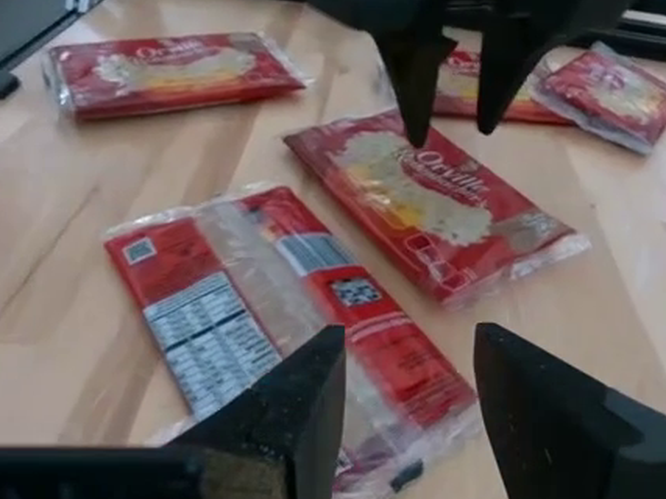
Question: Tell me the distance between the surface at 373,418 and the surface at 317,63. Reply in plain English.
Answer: Best guess: 33.6 centimetres.

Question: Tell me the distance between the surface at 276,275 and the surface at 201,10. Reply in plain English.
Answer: Best guess: 37.7 centimetres.

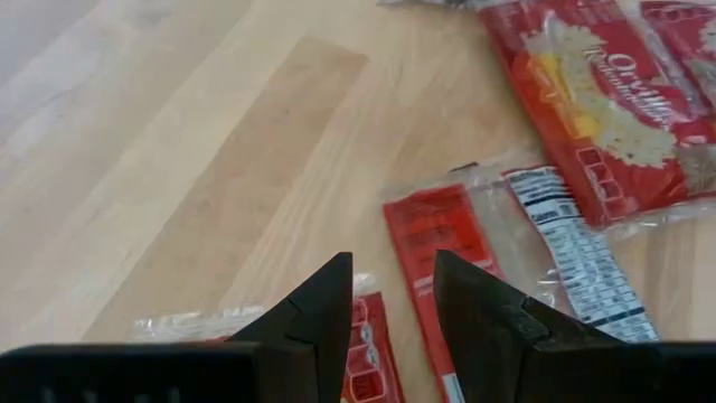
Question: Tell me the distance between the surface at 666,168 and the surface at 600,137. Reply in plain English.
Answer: Best guess: 3.7 centimetres.

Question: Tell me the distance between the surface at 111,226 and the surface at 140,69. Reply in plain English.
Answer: Best guess: 10.5 centimetres.

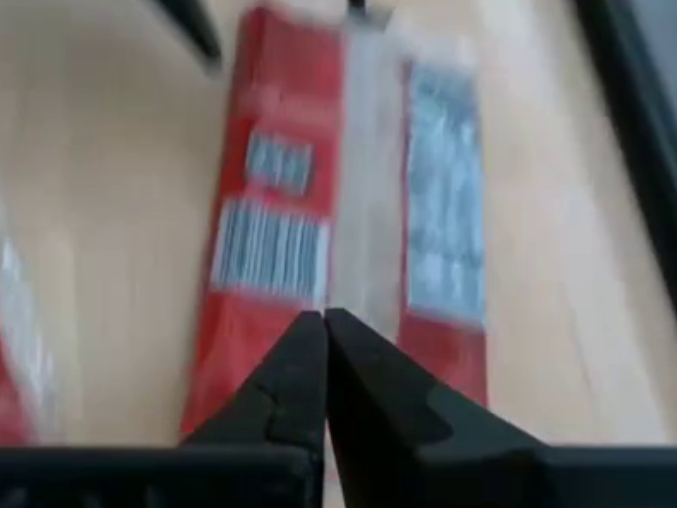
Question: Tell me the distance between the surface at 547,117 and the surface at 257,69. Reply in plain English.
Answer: Best guess: 14.5 centimetres.

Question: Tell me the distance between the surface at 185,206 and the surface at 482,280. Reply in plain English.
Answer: Best guess: 11.4 centimetres.

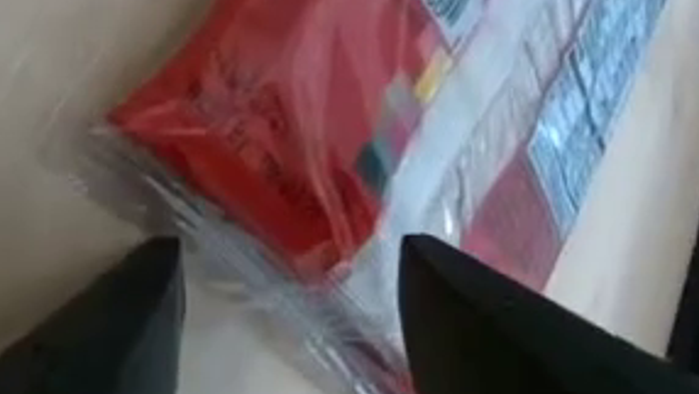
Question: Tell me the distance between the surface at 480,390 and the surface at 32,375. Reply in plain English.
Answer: Best guess: 4.5 centimetres.

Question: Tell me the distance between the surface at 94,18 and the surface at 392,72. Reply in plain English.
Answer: Best guess: 4.6 centimetres.

